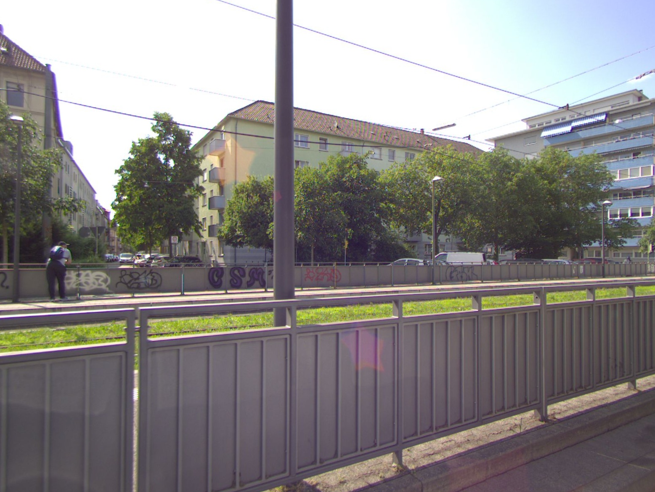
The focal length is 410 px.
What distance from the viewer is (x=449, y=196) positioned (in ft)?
117

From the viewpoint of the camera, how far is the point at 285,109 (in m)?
2.26

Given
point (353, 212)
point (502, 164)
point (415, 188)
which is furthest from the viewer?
point (502, 164)

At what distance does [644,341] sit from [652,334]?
0.60ft

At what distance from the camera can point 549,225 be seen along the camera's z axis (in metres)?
41.7

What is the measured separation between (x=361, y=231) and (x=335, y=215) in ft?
25.4

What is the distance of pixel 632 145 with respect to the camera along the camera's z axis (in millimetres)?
61695

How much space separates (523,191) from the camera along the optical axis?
139 feet

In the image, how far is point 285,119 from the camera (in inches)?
87.3

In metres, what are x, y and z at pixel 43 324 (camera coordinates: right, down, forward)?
(-6.07, 1.60, 8.62)

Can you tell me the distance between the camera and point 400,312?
34.4ft

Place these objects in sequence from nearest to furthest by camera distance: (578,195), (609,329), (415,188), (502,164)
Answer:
(609,329), (415,188), (502,164), (578,195)

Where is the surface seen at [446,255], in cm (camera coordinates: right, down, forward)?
(890, 65, 3135)

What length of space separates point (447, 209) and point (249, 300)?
1089 inches

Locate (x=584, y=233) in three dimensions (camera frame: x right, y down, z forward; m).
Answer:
(25.06, -1.18, 41.43)

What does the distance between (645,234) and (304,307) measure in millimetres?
53401

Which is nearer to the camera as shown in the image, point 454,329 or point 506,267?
point 454,329

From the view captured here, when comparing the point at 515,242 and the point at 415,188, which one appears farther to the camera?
the point at 515,242

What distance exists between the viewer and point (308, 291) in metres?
12.5

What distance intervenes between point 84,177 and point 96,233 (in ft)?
214

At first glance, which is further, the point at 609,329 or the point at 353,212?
the point at 353,212

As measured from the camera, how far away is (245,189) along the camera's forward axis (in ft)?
99.2

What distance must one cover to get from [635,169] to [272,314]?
2698 inches
